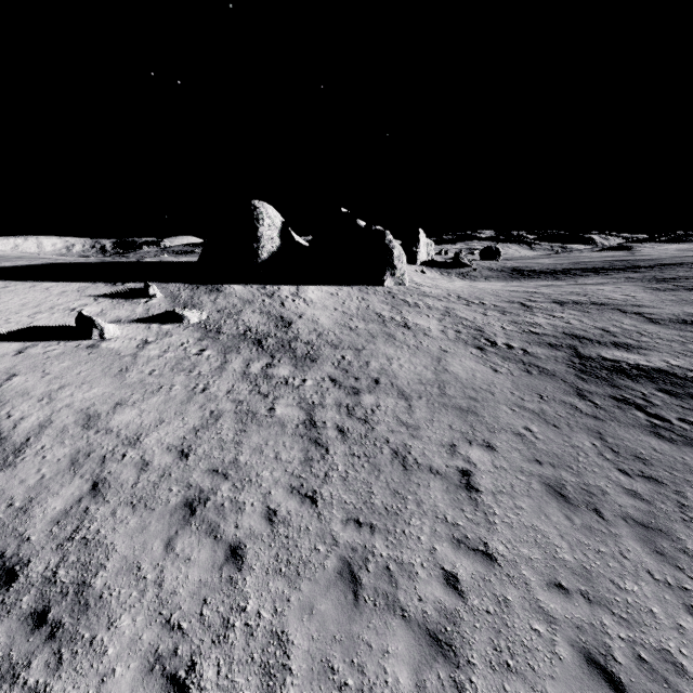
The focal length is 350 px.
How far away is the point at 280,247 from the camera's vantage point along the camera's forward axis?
31.3m

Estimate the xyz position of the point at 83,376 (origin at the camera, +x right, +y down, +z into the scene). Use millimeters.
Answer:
(-10432, 1183, 13766)

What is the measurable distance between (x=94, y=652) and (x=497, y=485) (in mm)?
8897

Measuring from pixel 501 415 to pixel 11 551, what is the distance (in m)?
13.8

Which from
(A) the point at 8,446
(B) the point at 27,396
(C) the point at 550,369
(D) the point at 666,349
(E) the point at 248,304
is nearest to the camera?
(A) the point at 8,446

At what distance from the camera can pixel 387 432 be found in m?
11.6

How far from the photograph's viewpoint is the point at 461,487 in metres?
9.15

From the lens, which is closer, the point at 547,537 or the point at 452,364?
the point at 547,537

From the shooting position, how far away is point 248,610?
612 cm

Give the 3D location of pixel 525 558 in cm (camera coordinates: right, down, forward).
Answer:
(371, 439, 718)

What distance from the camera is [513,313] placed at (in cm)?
2694

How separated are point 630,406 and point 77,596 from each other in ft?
56.4

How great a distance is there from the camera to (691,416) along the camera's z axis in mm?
12391

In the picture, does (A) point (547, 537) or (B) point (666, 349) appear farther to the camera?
(B) point (666, 349)

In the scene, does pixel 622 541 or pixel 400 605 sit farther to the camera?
pixel 622 541

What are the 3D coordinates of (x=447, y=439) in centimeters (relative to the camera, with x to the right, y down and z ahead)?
(330, 302, 1129)

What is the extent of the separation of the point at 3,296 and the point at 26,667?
905 inches

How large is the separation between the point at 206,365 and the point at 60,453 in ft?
22.2

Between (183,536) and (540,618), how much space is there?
23.3ft

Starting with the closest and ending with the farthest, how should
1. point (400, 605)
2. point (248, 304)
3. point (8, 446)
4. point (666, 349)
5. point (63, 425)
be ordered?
point (400, 605)
point (8, 446)
point (63, 425)
point (666, 349)
point (248, 304)

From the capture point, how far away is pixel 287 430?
37.8 feet

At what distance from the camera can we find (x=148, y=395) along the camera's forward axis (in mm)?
13016

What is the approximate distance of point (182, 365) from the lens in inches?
619
